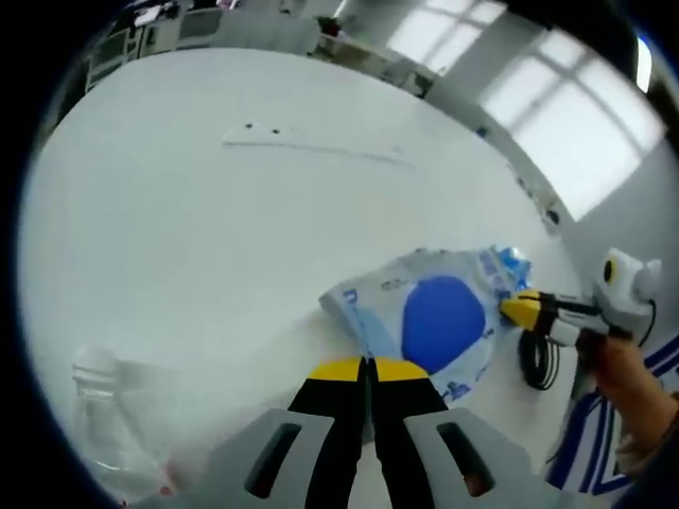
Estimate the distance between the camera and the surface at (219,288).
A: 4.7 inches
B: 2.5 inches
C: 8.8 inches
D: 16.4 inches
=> A: 4.7 inches
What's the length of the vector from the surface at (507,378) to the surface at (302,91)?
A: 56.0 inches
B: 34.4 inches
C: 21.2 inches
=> C: 21.2 inches
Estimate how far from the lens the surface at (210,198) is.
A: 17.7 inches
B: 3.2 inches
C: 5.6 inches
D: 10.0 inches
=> C: 5.6 inches
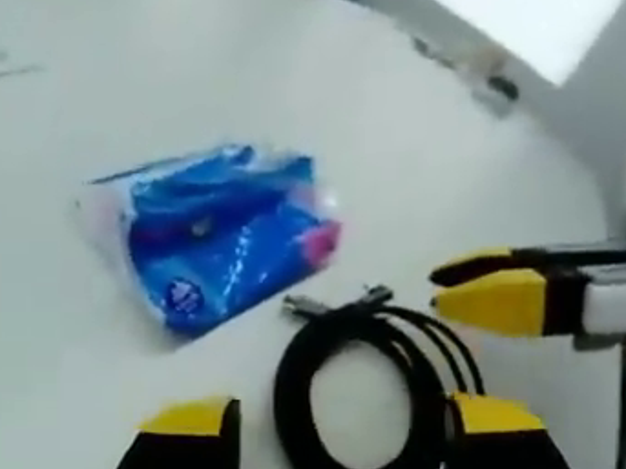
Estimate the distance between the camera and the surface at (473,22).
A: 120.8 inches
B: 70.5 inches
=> B: 70.5 inches
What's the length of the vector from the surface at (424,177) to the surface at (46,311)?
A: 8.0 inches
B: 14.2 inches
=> B: 14.2 inches
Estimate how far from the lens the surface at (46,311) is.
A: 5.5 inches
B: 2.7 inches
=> A: 5.5 inches
